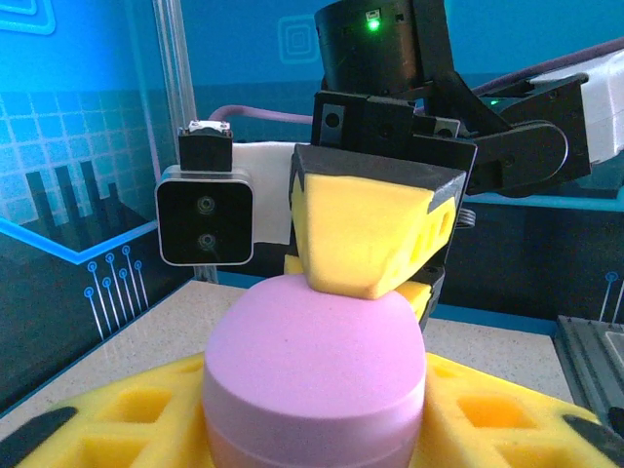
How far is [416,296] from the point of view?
0.137m

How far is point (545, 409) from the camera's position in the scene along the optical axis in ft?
0.202

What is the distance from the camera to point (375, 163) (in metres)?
0.118

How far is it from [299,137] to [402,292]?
24.28 inches

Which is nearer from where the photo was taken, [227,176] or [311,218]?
[311,218]

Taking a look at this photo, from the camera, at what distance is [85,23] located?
0.583m

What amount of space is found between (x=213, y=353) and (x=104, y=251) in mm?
684

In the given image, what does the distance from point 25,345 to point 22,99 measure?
34.6 centimetres

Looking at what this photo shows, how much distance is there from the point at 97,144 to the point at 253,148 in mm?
564

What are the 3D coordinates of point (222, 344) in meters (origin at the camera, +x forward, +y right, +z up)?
(0.064, -0.015, -0.019)

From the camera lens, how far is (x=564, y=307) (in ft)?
2.122

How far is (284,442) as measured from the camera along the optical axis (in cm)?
5.1

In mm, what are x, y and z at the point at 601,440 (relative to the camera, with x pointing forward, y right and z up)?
(54, 42, -30)

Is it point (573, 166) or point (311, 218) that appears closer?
point (311, 218)

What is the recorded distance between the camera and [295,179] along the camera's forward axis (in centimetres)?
13.1

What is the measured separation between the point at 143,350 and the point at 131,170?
321mm

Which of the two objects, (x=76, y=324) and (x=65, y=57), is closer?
(x=65, y=57)

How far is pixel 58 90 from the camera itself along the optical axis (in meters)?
0.554

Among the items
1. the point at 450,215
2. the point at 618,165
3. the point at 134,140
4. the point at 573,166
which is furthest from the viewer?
the point at 134,140

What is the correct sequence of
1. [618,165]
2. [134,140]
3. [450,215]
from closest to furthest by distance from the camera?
[450,215], [618,165], [134,140]

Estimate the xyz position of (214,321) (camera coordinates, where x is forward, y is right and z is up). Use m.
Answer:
(0.688, -0.176, -0.159)

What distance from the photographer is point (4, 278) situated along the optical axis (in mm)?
509
